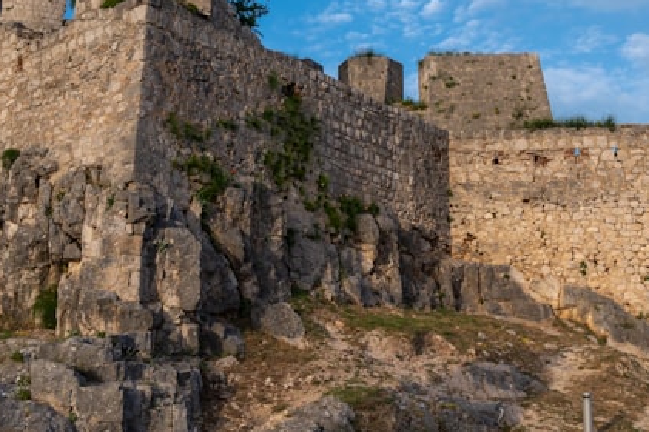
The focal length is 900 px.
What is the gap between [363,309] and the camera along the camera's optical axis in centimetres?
2104

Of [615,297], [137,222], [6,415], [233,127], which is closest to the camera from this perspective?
[6,415]

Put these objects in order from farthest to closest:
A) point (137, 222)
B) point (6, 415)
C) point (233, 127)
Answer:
point (233, 127) > point (137, 222) > point (6, 415)

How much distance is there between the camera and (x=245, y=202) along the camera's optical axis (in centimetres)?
1960

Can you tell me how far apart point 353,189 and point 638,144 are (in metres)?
10.0

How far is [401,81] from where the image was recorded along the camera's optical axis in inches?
1270

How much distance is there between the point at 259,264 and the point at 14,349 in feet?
18.1

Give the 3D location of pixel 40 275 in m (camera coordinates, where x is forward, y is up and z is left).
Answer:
(17.53, -1.09, 5.35)

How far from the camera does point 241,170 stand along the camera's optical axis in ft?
67.5

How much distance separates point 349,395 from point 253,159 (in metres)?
7.18

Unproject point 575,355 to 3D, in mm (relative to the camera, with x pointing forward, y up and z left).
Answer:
(21932, -3390, -6159)

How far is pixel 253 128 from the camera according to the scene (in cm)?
2130

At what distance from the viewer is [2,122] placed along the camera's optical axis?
21886mm

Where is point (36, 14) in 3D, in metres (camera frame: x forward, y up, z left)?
(27.64, 6.19, 8.80)

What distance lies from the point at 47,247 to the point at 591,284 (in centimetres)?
1639

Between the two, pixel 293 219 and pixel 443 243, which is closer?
pixel 293 219

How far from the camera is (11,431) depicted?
13.7m

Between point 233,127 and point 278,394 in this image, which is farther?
point 233,127

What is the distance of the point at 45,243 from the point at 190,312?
3349 mm

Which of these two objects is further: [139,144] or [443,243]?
[443,243]

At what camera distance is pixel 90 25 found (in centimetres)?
2006

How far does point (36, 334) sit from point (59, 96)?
6.15 meters

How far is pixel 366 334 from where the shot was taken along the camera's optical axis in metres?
19.0
